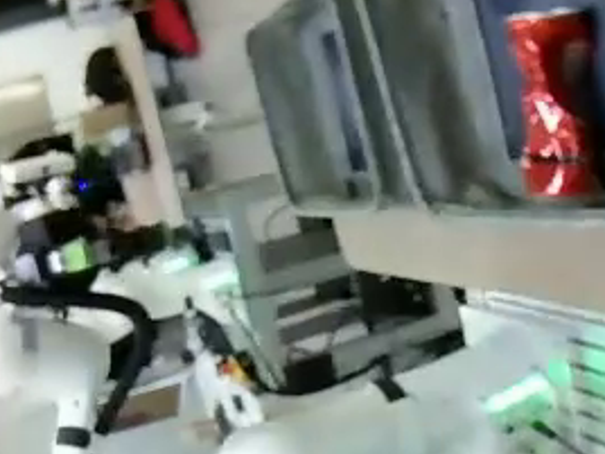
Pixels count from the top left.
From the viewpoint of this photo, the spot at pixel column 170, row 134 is 2.33 m away.
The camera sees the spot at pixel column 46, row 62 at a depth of 5.91 m.
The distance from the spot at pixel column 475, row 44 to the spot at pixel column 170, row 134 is 1.77 m.
